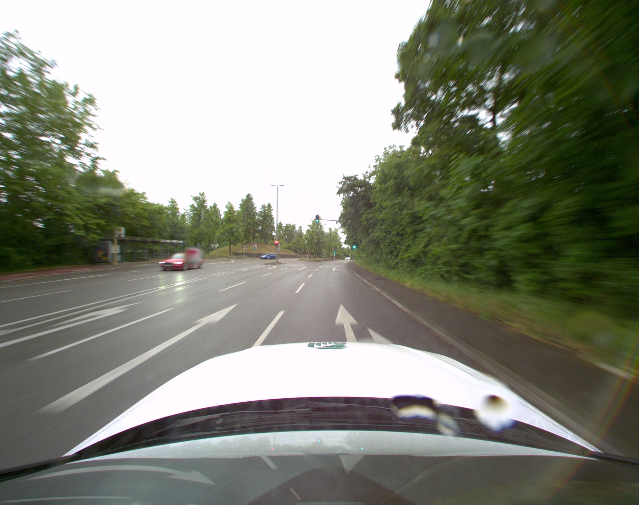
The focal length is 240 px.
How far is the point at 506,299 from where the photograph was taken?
17.2ft

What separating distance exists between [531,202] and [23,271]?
27.7 meters

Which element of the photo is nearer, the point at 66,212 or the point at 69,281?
the point at 69,281

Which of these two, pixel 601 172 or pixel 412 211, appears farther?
pixel 412 211

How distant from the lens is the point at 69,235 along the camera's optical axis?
19525mm

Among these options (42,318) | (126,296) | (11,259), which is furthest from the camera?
(11,259)

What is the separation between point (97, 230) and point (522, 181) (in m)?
29.9

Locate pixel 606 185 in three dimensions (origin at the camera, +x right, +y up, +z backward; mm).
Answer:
(4678, 1076, -3959)

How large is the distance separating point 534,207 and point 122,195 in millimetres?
31253

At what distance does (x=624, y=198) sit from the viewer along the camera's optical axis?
4.07 metres

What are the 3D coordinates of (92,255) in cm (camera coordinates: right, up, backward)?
(-2174, -45, -2245)

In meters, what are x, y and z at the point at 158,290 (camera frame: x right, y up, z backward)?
(-6.71, -1.56, -9.69)

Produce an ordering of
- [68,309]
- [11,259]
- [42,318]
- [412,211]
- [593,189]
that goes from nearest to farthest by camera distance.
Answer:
[593,189] < [42,318] < [68,309] < [412,211] < [11,259]

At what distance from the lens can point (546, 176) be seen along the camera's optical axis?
5.57 metres

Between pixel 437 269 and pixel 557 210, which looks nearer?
pixel 557 210

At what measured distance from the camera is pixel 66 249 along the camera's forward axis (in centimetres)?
1978

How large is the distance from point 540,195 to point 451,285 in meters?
3.11

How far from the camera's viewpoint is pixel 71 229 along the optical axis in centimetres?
1920

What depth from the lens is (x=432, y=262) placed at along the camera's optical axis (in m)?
9.33

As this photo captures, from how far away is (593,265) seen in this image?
407cm

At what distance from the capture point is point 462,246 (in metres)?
7.94

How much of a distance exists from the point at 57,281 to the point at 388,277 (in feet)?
57.3

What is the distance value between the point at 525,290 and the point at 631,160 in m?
2.66
